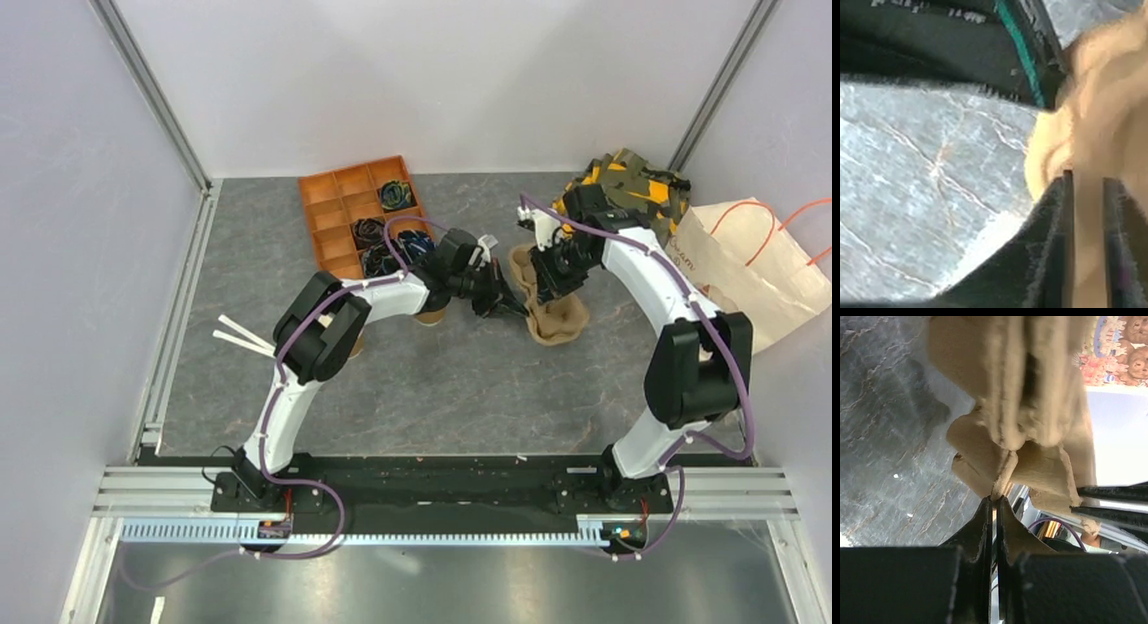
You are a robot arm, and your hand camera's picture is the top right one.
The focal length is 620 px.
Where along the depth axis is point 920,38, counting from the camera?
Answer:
Point 920,38 has a depth from the camera of 159 mm.
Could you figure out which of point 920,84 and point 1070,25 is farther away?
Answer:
Of the pair point 920,84 and point 1070,25, the one farther out is point 1070,25.
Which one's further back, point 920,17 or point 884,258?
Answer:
From the camera's viewpoint, the farther of point 920,17 and point 884,258 is point 884,258.
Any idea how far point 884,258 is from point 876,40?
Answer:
A straight line from point 884,258 to point 876,40 would be 211 mm long.
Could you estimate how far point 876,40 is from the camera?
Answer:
Seen from the camera, point 876,40 lies at a depth of 158 mm.
